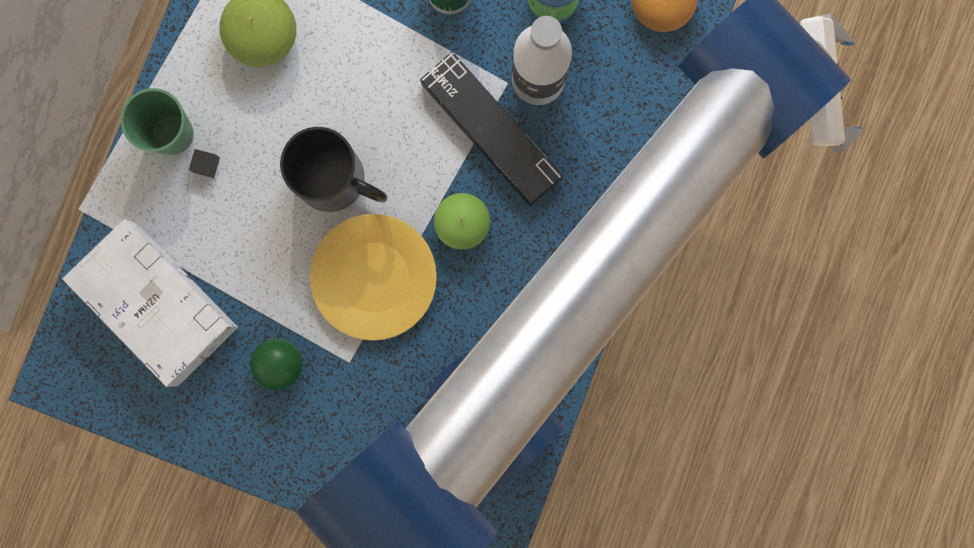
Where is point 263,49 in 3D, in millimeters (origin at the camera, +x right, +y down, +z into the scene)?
(-242, -243, 1508)

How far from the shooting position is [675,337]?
2310 mm

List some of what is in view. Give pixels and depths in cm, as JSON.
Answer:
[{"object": "ball", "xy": [276, 364], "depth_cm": 149.8}, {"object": "block", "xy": [204, 163], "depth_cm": 154.2}]

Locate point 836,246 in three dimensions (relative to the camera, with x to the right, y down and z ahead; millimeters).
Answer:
(582, -46, 2318)

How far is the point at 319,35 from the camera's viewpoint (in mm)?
1575

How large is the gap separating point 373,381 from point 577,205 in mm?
302

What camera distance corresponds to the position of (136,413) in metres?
1.552

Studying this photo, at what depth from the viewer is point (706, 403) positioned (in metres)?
2.304

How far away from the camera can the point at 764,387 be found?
2.305 m

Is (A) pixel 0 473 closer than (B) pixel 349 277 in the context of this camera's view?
No

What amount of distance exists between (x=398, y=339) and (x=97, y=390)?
0.340 m

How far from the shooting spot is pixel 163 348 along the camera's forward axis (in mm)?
1495

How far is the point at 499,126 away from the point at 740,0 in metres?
0.958

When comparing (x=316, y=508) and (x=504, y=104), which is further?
(x=504, y=104)

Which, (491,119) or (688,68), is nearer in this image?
(688,68)

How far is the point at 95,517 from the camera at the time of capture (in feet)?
7.532

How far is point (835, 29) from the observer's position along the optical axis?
4.685ft

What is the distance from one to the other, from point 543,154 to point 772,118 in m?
0.344
